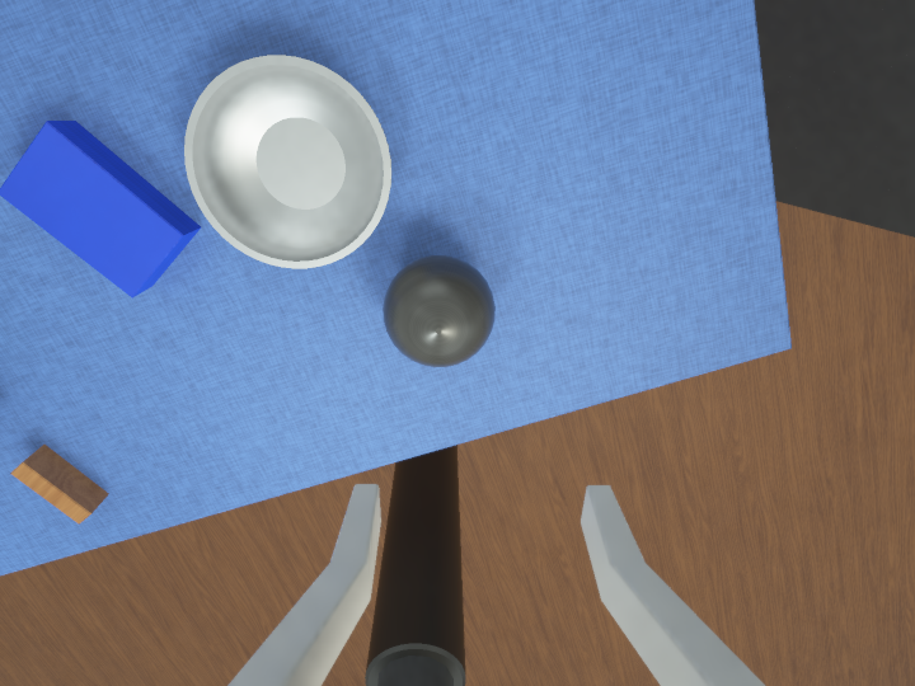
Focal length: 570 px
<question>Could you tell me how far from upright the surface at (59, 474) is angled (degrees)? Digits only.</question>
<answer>0</answer>
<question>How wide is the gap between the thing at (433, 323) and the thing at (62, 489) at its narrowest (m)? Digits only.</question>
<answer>0.27</answer>
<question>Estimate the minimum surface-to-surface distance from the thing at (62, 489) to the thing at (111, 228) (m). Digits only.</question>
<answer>0.16</answer>
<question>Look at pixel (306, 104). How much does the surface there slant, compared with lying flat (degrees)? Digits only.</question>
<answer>26</answer>
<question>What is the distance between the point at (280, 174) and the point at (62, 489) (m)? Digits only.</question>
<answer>0.29</answer>
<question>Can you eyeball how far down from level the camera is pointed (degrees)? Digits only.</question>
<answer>68</answer>
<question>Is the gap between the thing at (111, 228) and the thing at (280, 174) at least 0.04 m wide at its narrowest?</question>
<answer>no</answer>
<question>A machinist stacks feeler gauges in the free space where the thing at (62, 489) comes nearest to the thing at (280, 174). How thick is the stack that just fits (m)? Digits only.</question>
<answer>0.24</answer>
